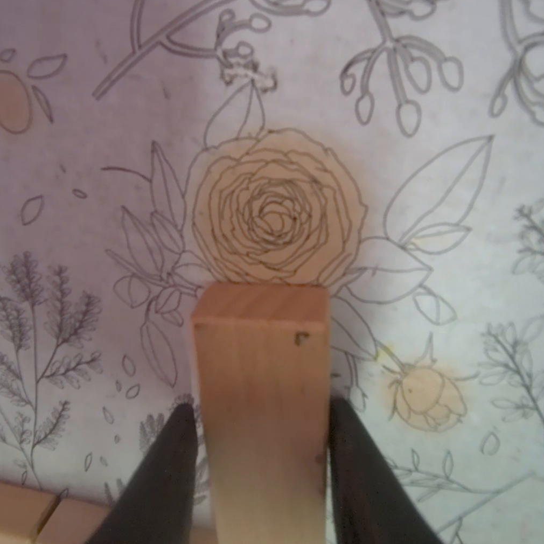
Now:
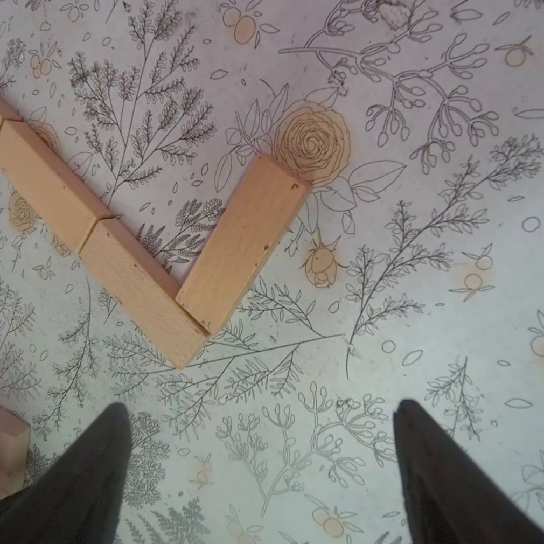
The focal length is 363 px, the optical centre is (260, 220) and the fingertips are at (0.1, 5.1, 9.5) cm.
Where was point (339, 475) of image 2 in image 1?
out of view
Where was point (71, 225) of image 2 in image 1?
out of view
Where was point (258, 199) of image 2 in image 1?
[247, 392]
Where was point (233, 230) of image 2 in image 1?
[240, 464]
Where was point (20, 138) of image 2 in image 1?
out of view
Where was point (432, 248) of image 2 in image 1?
out of view
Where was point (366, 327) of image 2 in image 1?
out of view
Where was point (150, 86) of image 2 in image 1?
out of view
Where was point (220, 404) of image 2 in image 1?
out of view
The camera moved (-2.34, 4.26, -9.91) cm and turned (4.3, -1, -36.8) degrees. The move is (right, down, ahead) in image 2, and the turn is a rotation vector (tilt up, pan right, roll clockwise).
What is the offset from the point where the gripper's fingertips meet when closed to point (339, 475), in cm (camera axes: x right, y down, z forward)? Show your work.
Match in image 1: out of view, so can't triangulate
Depth by eye ≈ 19.4 cm
Right of the camera ≈ 4.2 cm
Down from the camera ≈ 12.8 cm
From the fingertips = (right, down, depth) - fingertips = (4.2, 12.8, 19.4) - (0.1, 5.1, 9.5) = (4.1, 7.7, 9.9) cm
Between the fingers? no
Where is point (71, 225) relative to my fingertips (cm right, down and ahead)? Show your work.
Match in image 1: out of view, so can't triangulate
Depth by eye ≈ 22.0 cm
Right of the camera = (x - centre x) × depth / focal length = (71 - 260) × 22.0 / 363 = -11.5 cm
Down from the camera = (y - centre y) × depth / focal length = (225 - 220) × 22.0 / 363 = 0.3 cm
From the fingertips = (right, down, depth) - fingertips = (-11.5, 0.3, 22.0) - (0.1, 5.1, 9.5) = (-11.6, -4.8, 12.5) cm
Between the fingers? no
